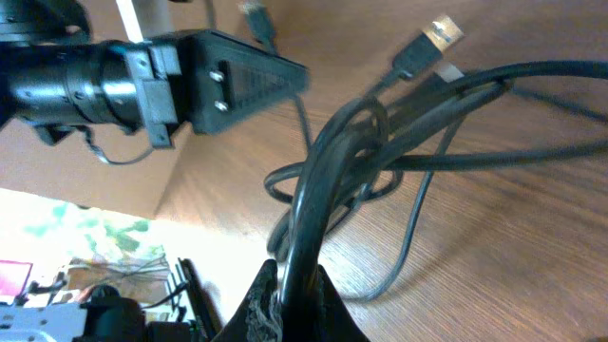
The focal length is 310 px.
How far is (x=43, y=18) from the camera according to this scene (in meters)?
0.185

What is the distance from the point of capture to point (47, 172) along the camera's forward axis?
783 millimetres

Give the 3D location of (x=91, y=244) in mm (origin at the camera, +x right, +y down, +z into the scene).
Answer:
(-1527, 546, 2226)

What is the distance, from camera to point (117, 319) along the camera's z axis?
0.361 m

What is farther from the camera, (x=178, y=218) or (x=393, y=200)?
(x=178, y=218)

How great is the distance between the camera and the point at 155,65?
0.582 feet

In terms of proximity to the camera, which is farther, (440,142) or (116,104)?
(440,142)

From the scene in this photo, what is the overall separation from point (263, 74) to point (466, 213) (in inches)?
7.29

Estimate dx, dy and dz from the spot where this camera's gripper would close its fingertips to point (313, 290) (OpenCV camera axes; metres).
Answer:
(0.003, -0.006, -0.021)

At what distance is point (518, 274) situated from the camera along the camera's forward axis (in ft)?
0.655

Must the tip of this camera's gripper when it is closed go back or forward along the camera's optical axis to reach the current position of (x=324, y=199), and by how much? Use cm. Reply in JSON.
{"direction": "back", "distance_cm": 2.0}

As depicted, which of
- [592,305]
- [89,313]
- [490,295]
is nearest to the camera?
[592,305]

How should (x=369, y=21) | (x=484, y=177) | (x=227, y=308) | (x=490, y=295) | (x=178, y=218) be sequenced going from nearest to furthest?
1. (x=490, y=295)
2. (x=484, y=177)
3. (x=369, y=21)
4. (x=227, y=308)
5. (x=178, y=218)

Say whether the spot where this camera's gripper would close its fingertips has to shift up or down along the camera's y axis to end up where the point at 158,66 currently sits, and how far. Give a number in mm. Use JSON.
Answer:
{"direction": "up", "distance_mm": 95}

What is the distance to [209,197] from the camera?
0.633m

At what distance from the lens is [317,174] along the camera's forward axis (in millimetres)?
76

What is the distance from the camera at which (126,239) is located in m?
2.331

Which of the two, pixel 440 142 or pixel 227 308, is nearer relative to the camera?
pixel 440 142

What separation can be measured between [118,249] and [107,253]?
7.2cm

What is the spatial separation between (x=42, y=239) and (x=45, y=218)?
0.484 feet

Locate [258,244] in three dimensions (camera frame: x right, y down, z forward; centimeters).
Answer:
(-6.0, 10.6, 43.9)

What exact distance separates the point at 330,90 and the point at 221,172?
0.301 metres

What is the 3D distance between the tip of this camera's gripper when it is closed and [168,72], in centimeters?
14.7

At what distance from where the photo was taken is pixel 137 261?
2.394 m

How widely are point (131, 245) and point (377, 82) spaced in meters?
2.526

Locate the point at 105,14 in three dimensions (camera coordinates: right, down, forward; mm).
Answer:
(-445, -354, 696)

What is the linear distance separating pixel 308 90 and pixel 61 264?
2.520m
